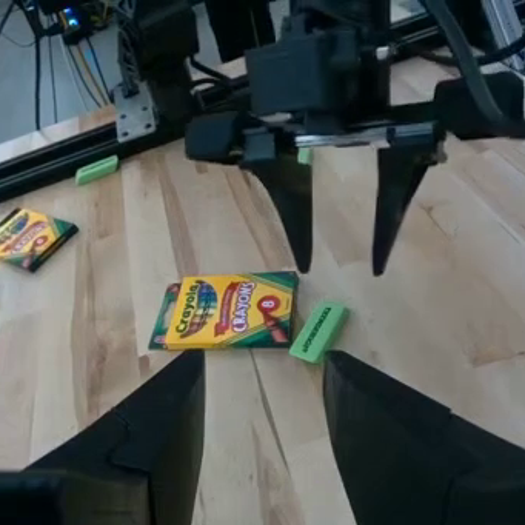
Q1. Right or left: which way to slide the gripper toward the block? Answer in a sentence.
A1. In this image, the block sits on the gripper's right.

Q2. Along the gripper's axis, how far is the block ahead of the jaws? Answer in a sentence.
A2. The fingertips would draw even with the block after a forward move of 22.4 cm.

